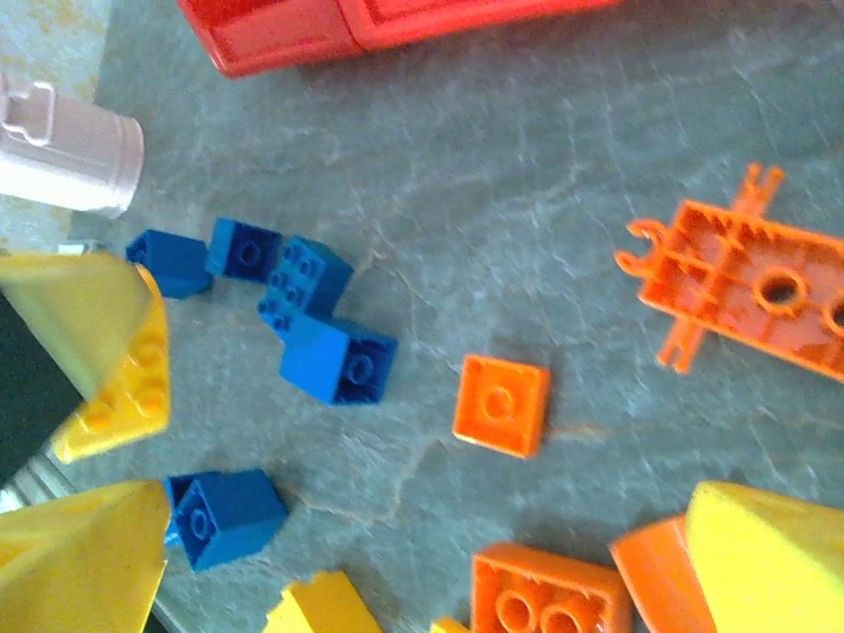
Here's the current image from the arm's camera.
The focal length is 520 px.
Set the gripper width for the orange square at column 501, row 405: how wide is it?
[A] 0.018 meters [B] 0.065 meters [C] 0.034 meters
C

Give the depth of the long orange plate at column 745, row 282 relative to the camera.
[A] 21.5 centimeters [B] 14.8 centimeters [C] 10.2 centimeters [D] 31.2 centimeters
B

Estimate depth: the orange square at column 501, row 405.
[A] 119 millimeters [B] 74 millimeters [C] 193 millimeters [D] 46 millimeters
C

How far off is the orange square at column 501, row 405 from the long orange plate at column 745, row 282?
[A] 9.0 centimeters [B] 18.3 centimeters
A

